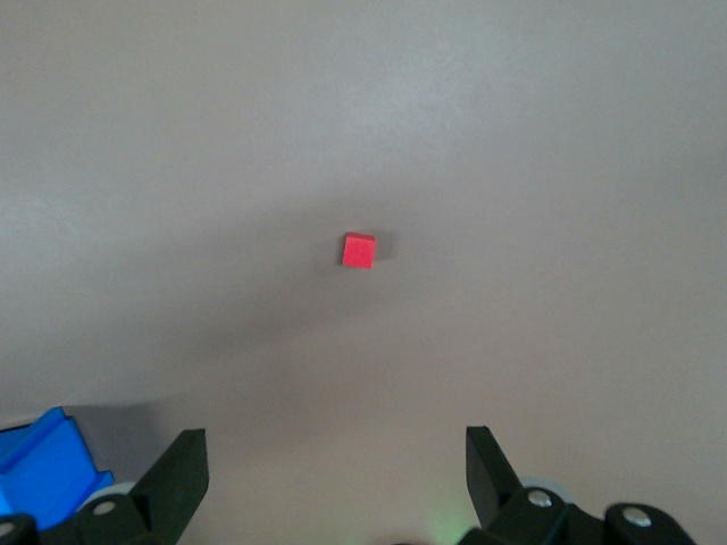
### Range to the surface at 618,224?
approx. 21.8 in

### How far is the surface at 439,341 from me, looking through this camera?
approx. 23.4 in

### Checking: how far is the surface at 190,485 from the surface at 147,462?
approx. 23.8 in

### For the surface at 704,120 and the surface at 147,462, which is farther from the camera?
the surface at 147,462

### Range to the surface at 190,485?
approx. 5.3 in

